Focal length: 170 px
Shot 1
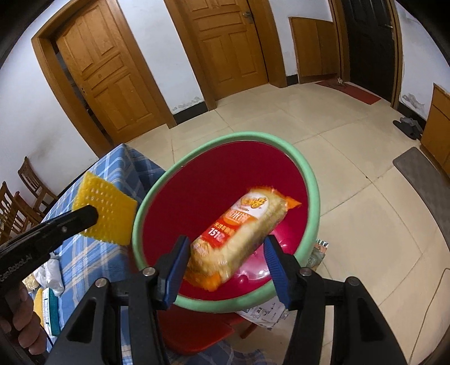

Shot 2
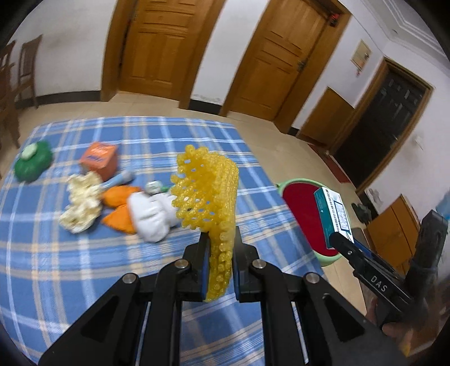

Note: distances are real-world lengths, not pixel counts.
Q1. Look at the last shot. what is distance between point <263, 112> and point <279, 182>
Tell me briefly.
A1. Just about 1.25m.

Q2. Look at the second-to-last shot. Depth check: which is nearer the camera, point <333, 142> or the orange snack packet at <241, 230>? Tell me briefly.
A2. That would be the orange snack packet at <241, 230>.

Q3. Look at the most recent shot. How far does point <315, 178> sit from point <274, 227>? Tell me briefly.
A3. roughly 1.66m

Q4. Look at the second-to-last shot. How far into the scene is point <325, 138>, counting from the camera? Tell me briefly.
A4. I'd say 0.96m.

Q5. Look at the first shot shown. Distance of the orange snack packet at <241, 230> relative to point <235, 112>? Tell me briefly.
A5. Looks like 1.57m.

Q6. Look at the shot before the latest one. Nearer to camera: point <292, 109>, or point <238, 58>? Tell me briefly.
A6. Point <292, 109> is closest.

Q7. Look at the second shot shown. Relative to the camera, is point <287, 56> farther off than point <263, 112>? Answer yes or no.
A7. No

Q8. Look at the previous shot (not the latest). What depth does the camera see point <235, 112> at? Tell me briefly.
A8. The depth is 1.47m.

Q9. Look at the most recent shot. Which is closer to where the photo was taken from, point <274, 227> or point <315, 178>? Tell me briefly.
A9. That's point <274, 227>.

